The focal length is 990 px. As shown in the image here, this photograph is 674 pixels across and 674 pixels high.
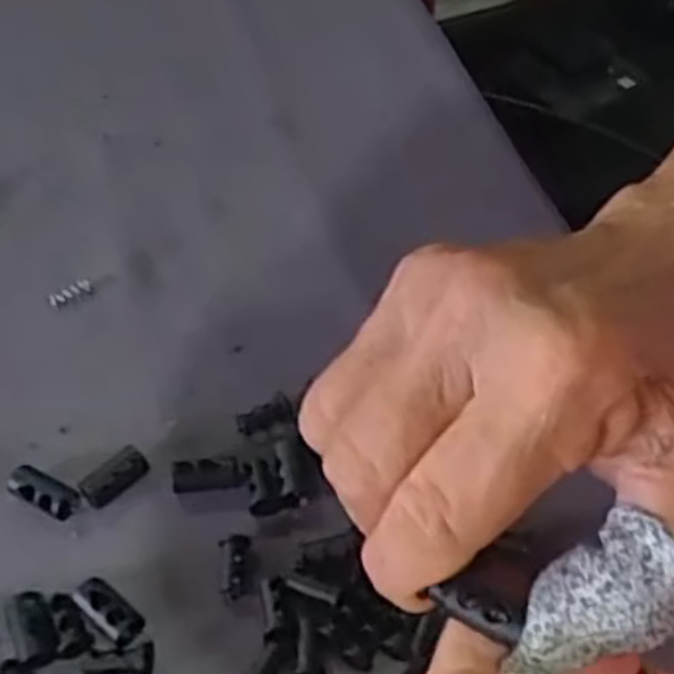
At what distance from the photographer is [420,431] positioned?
0.663ft

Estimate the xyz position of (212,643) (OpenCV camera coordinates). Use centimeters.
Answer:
(-3.2, 7.9, 25.9)

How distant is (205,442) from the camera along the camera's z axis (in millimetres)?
295

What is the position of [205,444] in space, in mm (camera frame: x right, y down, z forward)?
(-38, 32, 295)

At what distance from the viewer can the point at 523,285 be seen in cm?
19.7

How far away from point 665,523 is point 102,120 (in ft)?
0.891

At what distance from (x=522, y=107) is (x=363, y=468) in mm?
421

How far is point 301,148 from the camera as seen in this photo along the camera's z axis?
1.234 ft

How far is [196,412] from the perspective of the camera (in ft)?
0.990

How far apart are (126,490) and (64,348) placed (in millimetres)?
57

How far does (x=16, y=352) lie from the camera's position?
31.6 cm

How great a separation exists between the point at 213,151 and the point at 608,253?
193mm

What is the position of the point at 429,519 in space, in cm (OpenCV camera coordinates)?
(1.9, 3.6, 19.5)

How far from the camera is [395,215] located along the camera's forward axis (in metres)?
0.357

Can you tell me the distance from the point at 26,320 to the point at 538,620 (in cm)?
19.9

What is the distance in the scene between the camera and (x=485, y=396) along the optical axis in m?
0.196

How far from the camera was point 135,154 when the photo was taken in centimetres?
37.5

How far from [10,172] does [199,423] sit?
0.129 meters
